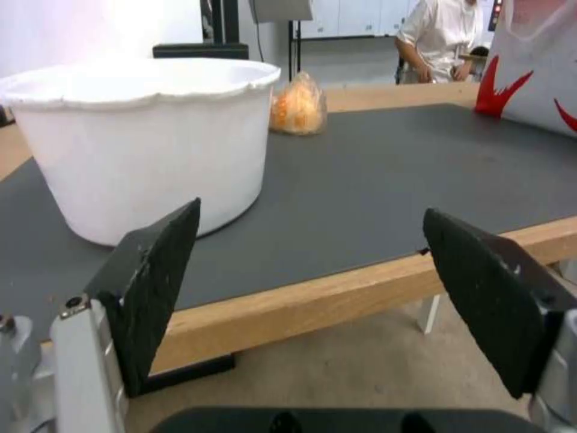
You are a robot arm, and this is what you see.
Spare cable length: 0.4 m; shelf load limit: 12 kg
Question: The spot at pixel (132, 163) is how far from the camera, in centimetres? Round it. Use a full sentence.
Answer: Relative to the camera, the spot at pixel (132, 163) sits at a depth of 19 cm.

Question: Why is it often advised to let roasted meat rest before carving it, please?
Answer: Resting helps the meat keep more of its juices when it is cut.

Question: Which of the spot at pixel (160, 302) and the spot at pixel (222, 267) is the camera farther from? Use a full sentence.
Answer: Between the spot at pixel (160, 302) and the spot at pixel (222, 267), the object deeper in the scene is the spot at pixel (222, 267).

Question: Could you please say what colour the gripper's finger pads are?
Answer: The finger pads are black.

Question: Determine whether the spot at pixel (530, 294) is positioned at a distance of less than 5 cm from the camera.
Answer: no

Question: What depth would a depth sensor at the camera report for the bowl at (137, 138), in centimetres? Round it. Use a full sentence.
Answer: Seen from the camera, the bowl at (137, 138) lies at a depth of 18 cm.

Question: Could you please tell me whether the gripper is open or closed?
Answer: The gripper is open.

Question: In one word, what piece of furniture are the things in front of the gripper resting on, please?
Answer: Table

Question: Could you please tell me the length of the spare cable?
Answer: 0.4 m

